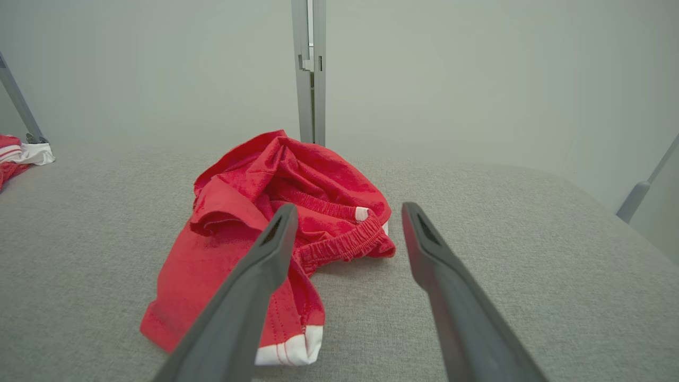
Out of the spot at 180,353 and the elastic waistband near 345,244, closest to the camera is the spot at 180,353.
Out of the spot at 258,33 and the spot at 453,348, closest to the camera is the spot at 453,348.
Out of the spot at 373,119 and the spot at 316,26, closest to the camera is the spot at 316,26.
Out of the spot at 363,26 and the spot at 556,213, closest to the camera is the spot at 556,213.
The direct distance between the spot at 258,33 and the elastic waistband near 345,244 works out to 0.661 m.
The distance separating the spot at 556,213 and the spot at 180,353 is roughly 0.427 m.
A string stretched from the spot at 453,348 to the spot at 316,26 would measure 0.729 m.
